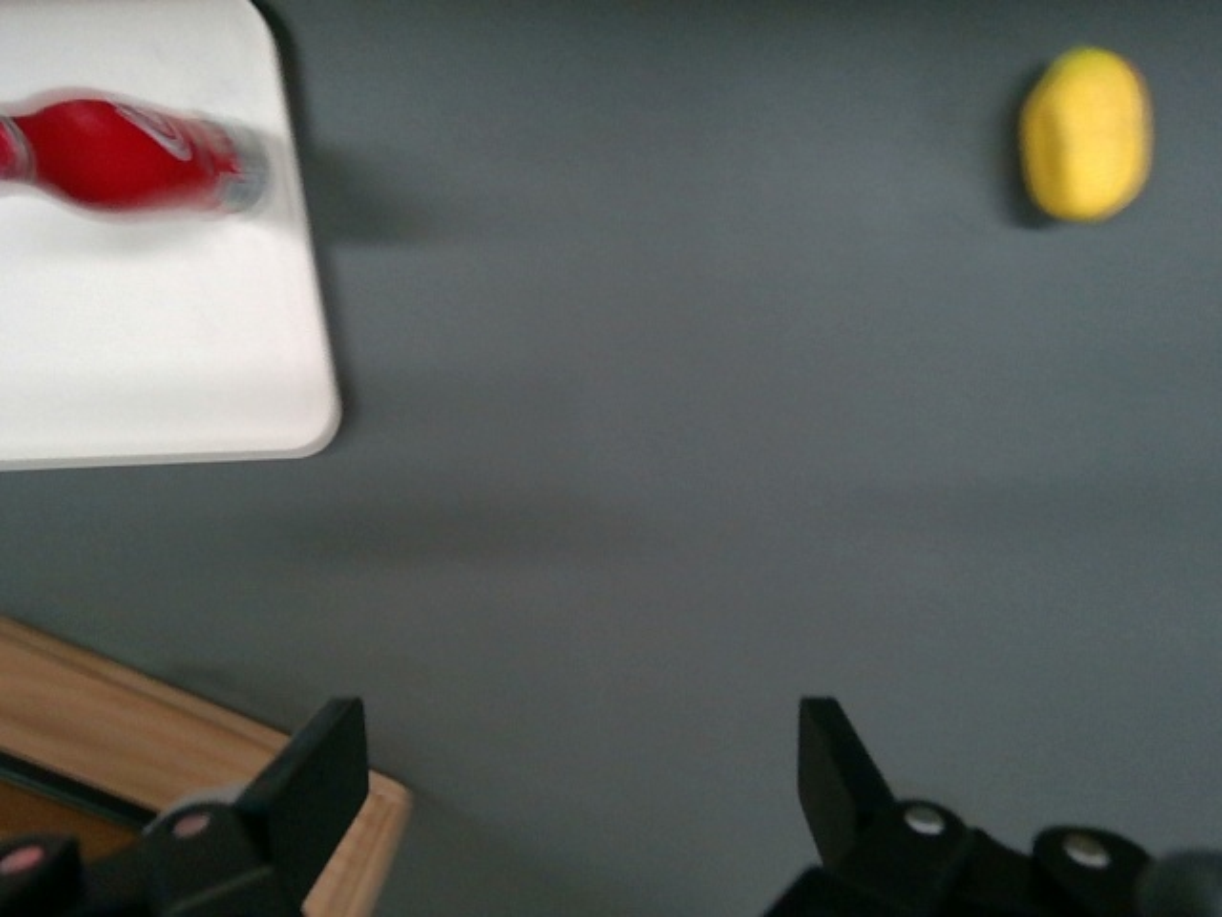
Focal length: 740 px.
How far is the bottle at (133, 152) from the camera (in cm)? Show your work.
Real size ≈ 4.5 cm
Edge pixels: (133, 104), (133, 211)
Size in the image = 211 − 104 = 107 px
Distance from the camera = focal length × real size ÷ size in the image = 740 × 4.5 ÷ 107 = 31.1 cm
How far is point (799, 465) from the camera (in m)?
0.481
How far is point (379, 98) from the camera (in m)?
0.410
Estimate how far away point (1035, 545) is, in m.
0.499
